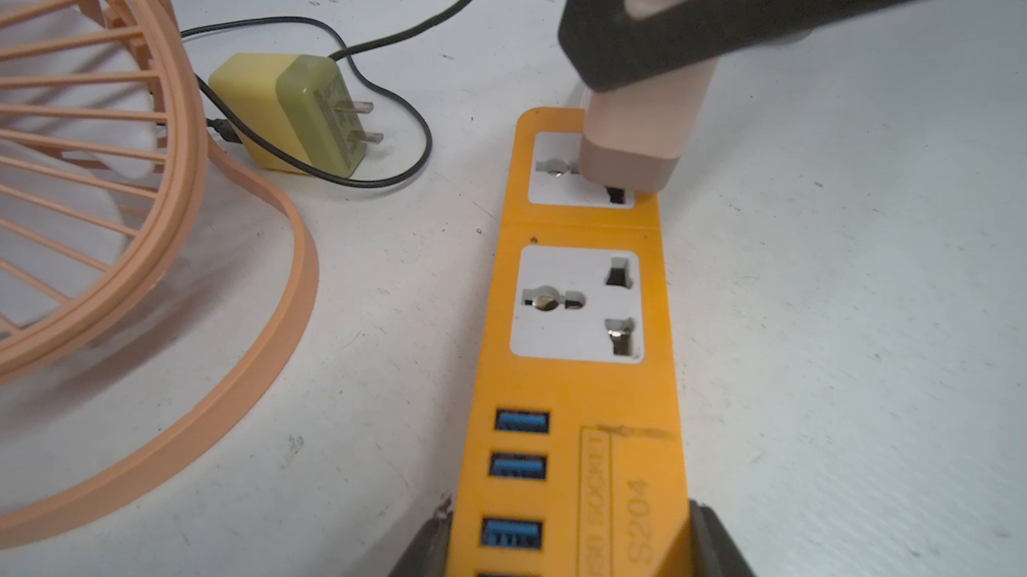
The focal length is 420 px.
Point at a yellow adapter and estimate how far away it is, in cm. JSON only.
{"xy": [287, 93], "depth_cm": 17.3}
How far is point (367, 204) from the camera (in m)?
0.191
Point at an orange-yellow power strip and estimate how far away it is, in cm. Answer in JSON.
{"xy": [572, 517], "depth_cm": 9.0}
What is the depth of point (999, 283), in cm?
16.0
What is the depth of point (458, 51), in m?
0.267
